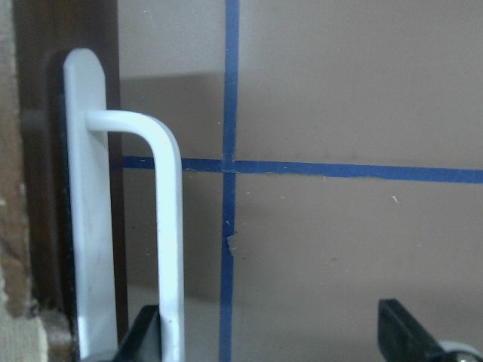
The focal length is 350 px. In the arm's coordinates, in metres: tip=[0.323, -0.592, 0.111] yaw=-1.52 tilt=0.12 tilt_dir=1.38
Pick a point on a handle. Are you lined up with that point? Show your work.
Handle: at (89, 122)
Spot straight below the gripper: (276, 246)
Error right in the image: about -0.064 m
Error up in the image: about 0.083 m
Image right, in the arm's axes = (cos(yaw), sin(yaw)) = (cos(-1.52), sin(-1.52)) = (0.051, -0.999)
Image up, in the arm's axes = (-sin(yaw), cos(yaw)) = (0.999, 0.051)
Move = error right * image right + error up * image up = -0.064 * (0.051, -0.999) + 0.083 * (0.999, 0.051) = (0.080, 0.068) m
Goal = tip + move = (0.323, -0.592) + (0.080, 0.068) = (0.403, -0.524) m
Length of the move = sqrt(0.080^2 + 0.068^2) = 0.105 m
Lined up (within 0.02 m)? 0.105 >= 0.02, so no
